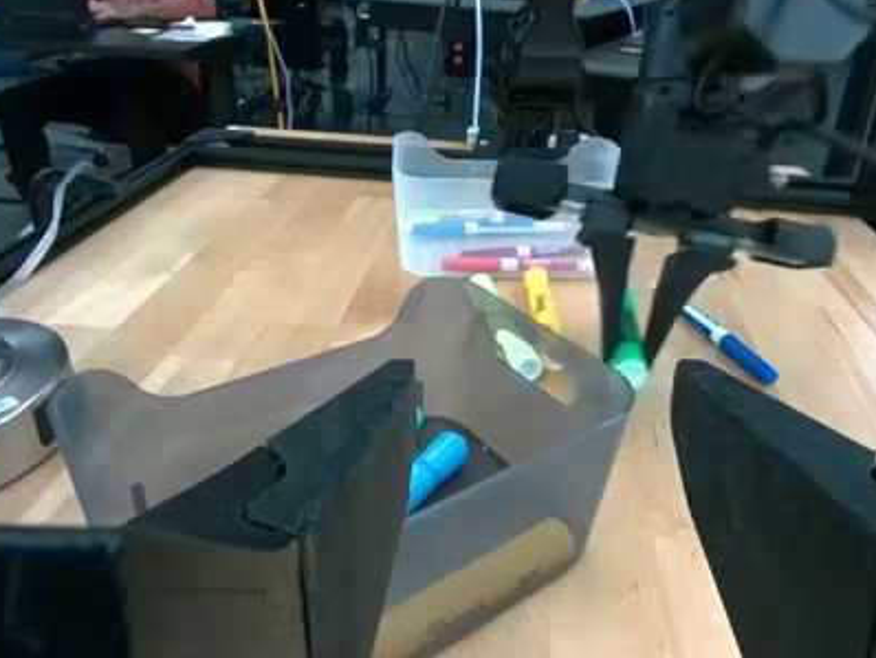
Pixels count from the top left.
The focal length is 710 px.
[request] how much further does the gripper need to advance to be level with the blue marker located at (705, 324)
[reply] approximately 34.8cm
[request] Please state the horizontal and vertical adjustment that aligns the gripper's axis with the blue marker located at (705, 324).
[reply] 15.1cm to the right; 14.7cm down
